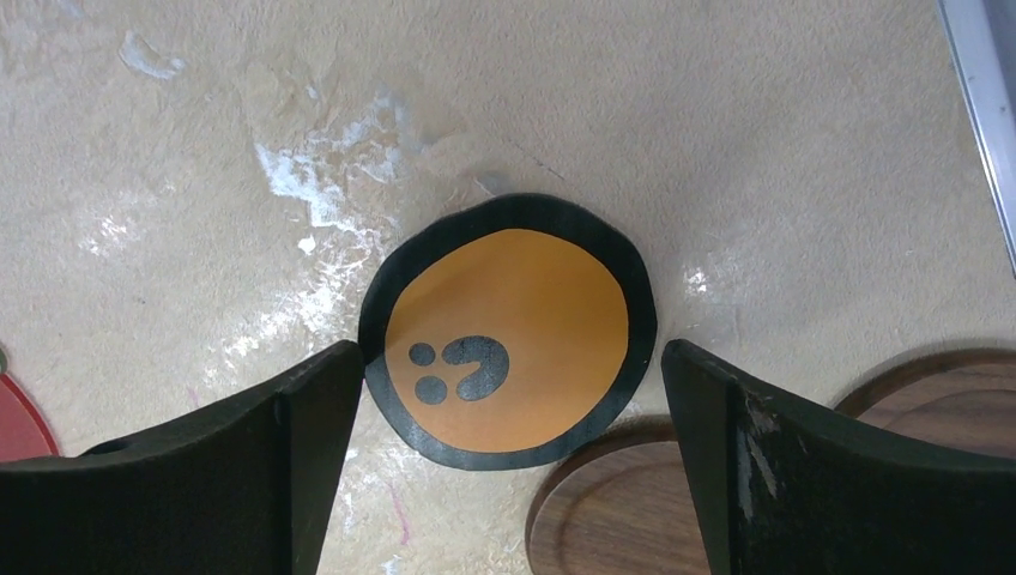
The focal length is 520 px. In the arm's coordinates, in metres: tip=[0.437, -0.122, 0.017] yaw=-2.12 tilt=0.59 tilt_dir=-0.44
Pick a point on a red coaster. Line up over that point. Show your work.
Red coaster: at (26, 437)
Where the gripper would land: (512, 345)
Gap right in the image ≈ -0.160 m
Gap up in the image ≈ -0.036 m
Image right, in the arm's axes = (cos(yaw), sin(yaw)) = (cos(-2.12), sin(-2.12)) = (-0.522, -0.853)
Image up, in the arm's axes = (-sin(yaw), cos(yaw)) = (0.853, -0.522)
Move = gap right × image right + gap up × image up = -0.160 × (-0.522, -0.853) + (-0.036) × (0.853, -0.522) = (0.053, 0.155) m
Goal = tip + move = (0.437, -0.122) + (0.053, 0.155) = (0.490, 0.033) m
Length of the move = √(0.053² + 0.155²) = 0.164 m
Lined up before moving (within 0.02 m)? 0.164 ≥ 0.02, so no
